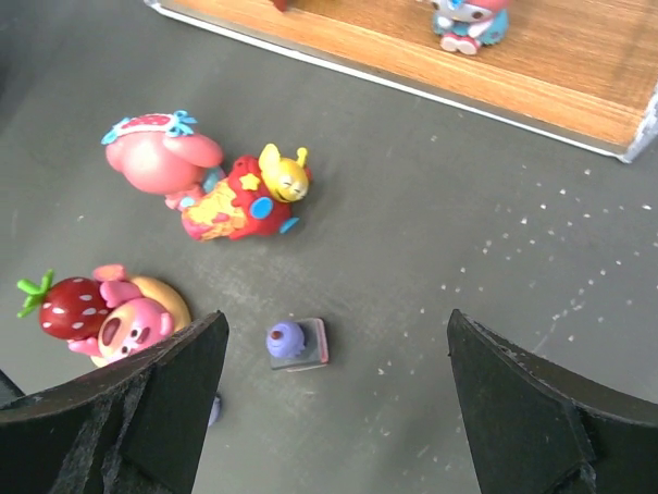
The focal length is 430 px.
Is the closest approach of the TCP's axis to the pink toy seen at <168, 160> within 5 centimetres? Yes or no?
no
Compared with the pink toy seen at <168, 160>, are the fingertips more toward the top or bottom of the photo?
The fingertips are nearer the bottom of the photo than the pink toy seen at <168, 160>.
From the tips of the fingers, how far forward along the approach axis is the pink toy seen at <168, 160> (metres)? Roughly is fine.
About 0.09 metres along the axis.
